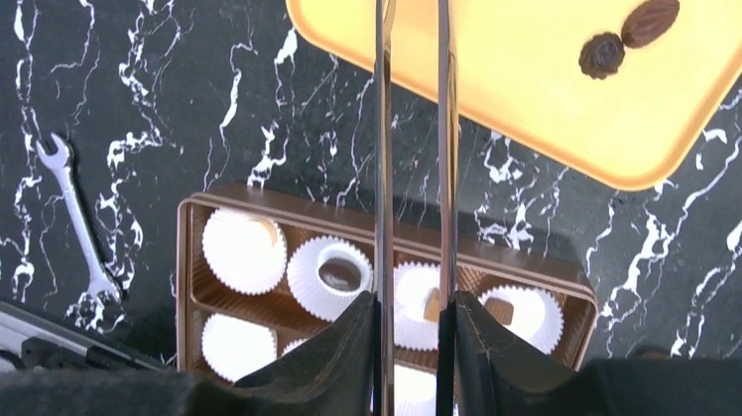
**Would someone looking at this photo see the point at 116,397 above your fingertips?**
No.

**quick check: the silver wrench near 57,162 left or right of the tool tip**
Left.

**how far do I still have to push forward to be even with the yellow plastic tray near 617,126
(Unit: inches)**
Approximately 7.0 inches.

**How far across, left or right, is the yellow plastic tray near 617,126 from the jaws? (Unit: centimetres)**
Right 14.6 centimetres.

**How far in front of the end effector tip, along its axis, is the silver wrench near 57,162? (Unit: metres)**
Approximately 0.232 metres.

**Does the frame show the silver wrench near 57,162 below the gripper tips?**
No.

